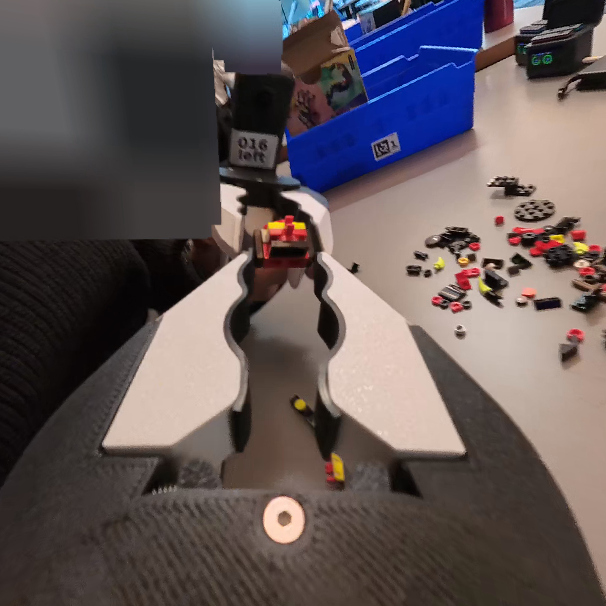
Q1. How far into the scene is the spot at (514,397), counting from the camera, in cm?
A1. Depth: 22.5cm.

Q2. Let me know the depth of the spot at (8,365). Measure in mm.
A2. About 157mm.

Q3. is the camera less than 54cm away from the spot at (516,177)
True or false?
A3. true

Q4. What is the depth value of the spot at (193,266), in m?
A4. The spot at (193,266) sits about 0.330m away.

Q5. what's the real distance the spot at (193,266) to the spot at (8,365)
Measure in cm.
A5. 18.8cm

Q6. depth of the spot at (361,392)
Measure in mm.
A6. I'd estimate 76mm.

